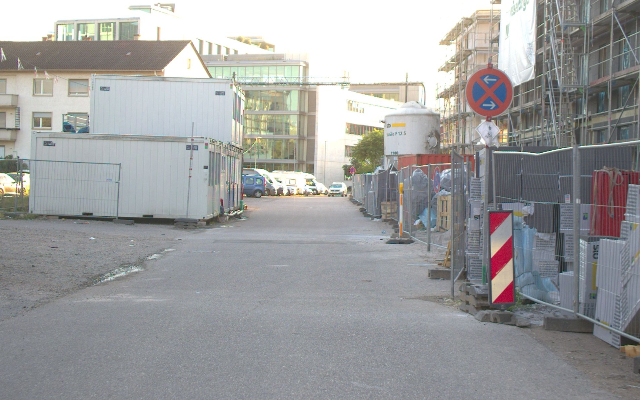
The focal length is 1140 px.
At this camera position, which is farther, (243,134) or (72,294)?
(243,134)

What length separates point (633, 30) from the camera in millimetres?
36522

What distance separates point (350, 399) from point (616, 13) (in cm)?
3388

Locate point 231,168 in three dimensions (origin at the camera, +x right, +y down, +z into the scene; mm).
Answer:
(-3347, -1058, 44513)

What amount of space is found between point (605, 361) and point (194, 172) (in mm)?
29345

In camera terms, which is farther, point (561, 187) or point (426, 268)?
point (426, 268)

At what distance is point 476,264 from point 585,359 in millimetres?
7377

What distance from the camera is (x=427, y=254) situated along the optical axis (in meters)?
25.2

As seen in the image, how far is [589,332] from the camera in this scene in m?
12.1

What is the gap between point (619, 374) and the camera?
31.6 feet

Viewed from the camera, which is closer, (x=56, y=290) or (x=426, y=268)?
(x=56, y=290)

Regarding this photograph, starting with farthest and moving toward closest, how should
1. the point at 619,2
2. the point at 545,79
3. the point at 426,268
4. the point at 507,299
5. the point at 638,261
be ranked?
the point at 545,79, the point at 619,2, the point at 426,268, the point at 507,299, the point at 638,261

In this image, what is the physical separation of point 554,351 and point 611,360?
0.58m

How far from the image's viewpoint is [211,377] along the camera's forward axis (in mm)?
9283

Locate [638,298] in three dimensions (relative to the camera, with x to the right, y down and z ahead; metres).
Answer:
(2.94, 0.94, 10.47)

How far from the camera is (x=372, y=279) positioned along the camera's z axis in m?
18.6

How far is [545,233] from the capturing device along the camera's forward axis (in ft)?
53.3

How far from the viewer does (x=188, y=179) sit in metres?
38.9

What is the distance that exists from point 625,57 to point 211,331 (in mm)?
28236

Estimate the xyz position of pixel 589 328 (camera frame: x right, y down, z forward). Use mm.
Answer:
(2883, 1396, 12136)

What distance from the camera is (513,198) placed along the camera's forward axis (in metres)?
16.3

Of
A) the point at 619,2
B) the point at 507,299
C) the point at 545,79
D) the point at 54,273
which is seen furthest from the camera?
the point at 545,79

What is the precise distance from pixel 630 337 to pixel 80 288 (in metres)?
8.72
